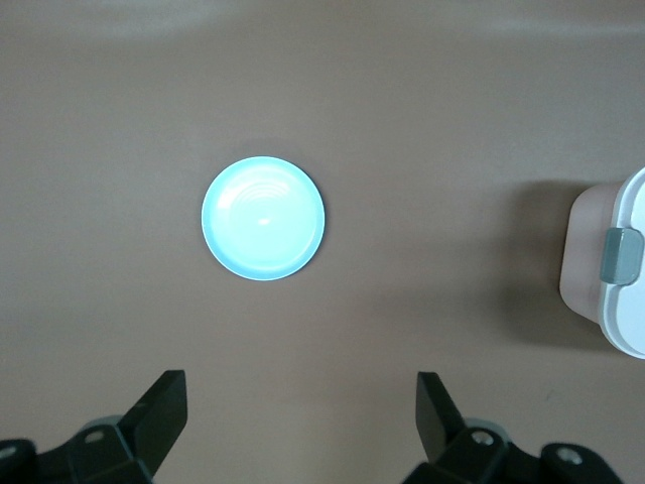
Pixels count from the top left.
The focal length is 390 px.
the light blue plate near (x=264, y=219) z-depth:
598 mm
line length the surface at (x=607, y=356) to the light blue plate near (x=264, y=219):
575 mm
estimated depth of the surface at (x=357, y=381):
622 mm
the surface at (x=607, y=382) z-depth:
609 mm
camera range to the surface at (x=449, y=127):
583 mm
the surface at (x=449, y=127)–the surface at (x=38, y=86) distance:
632 mm
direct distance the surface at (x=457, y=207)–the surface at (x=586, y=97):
246 mm
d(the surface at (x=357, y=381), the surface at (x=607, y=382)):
393 mm
